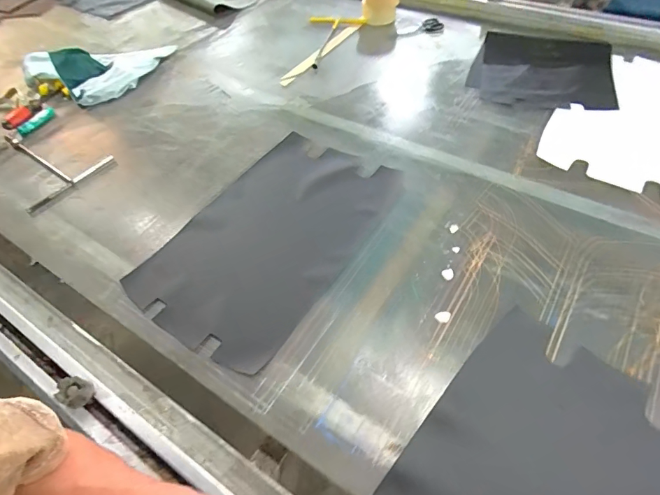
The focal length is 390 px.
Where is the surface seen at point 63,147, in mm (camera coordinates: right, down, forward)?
(-629, -235, 954)

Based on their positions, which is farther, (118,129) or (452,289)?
(118,129)

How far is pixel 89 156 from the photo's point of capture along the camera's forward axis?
36.31 inches

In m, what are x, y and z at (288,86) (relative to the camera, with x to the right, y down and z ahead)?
(-0.103, -0.405, 0.993)

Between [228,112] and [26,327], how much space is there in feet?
2.002

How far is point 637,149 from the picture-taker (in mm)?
739

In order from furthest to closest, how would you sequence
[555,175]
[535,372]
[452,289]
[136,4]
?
[136,4]
[555,175]
[452,289]
[535,372]

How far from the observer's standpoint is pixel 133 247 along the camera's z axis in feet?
2.431

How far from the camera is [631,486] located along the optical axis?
42.1 cm

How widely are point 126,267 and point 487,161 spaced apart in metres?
0.709

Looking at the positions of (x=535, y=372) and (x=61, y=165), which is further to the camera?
(x=61, y=165)

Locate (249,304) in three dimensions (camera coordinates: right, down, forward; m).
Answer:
(-0.131, 0.094, 0.641)

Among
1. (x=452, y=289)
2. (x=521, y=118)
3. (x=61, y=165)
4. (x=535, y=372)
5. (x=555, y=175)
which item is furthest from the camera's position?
(x=61, y=165)

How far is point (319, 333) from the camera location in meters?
0.583

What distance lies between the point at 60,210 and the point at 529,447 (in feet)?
3.052

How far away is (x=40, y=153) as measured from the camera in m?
0.945

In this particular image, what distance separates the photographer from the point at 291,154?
830 millimetres

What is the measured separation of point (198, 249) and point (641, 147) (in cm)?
87.5

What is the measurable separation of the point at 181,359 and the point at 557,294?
1.898 ft

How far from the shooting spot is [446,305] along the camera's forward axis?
58.9 cm

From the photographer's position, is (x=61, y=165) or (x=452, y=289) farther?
(x=61, y=165)

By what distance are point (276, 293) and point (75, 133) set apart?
2.371 feet

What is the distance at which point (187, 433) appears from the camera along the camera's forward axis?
1.700ft
